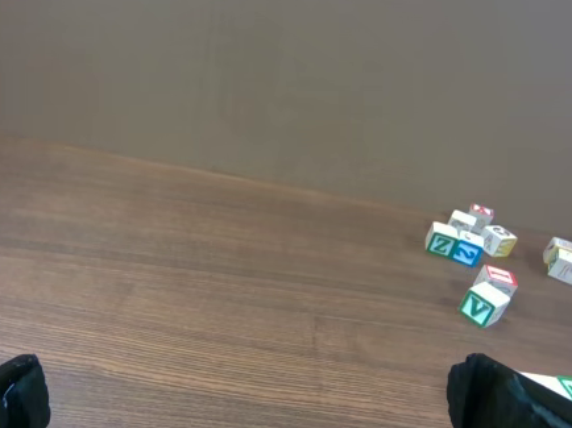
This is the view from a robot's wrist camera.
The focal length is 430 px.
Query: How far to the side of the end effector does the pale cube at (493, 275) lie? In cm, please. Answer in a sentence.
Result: Laterally, the pale cube at (493, 275) lies away from the gripper tips by 25.4 cm right.
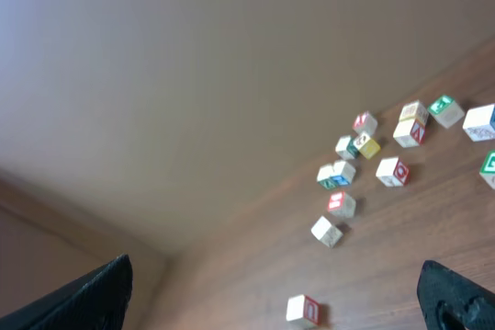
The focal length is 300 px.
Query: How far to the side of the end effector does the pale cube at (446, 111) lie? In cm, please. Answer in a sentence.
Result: Laterally, the pale cube at (446, 111) lies away from the gripper tips by 23.8 cm right.
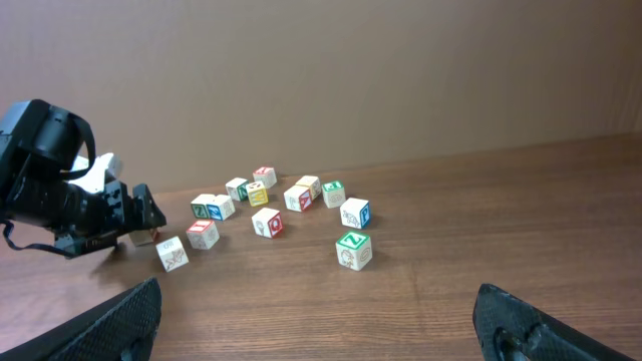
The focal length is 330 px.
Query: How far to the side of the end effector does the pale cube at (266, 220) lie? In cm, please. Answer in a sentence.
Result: Laterally, the pale cube at (266, 220) lies away from the gripper tips by 7.4 cm left.
